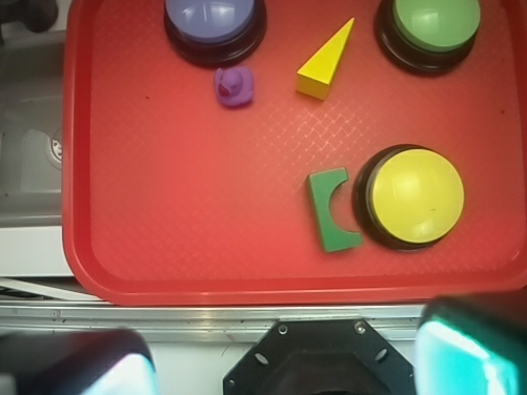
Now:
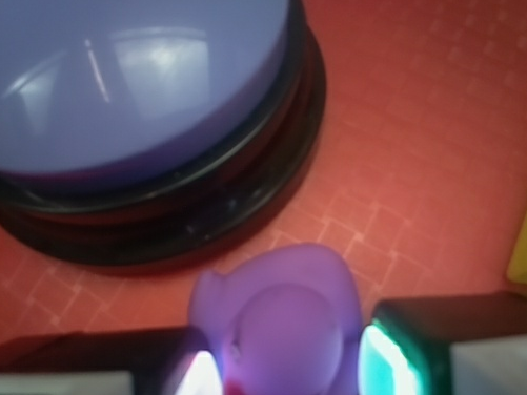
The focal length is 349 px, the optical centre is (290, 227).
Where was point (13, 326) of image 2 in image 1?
[166, 68]
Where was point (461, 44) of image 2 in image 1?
[315, 15]
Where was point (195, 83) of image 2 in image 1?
[224, 19]
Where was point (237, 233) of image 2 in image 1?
[228, 56]
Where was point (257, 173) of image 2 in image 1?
[235, 41]
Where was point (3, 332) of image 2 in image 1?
[163, 69]
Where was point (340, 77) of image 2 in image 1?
[271, 18]
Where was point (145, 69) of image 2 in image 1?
[215, 14]
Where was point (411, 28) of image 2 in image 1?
[301, 5]
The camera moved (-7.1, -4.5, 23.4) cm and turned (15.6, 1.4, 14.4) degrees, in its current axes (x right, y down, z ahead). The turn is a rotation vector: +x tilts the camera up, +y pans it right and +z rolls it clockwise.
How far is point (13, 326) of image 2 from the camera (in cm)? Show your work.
In image 1: (166, 68)
Lens distortion: too large to triangulate
Depth by eye ≈ 7.2 cm
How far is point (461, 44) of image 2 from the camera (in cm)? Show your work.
In image 1: (315, 15)
Lens distortion: too large to triangulate
Depth by eye ≈ 9.6 cm
